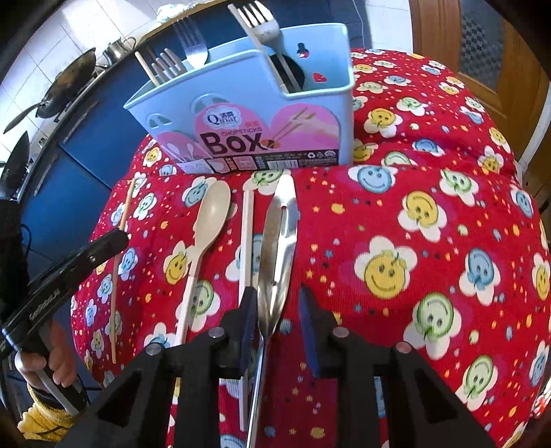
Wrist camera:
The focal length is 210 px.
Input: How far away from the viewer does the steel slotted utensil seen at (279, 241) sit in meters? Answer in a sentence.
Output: The steel slotted utensil seen at (279, 241) sits about 0.141 metres away.
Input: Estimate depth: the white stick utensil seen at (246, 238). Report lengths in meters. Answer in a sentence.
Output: I'd say 0.147 metres.
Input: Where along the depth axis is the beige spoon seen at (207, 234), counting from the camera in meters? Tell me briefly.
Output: 0.156 metres, roughly.
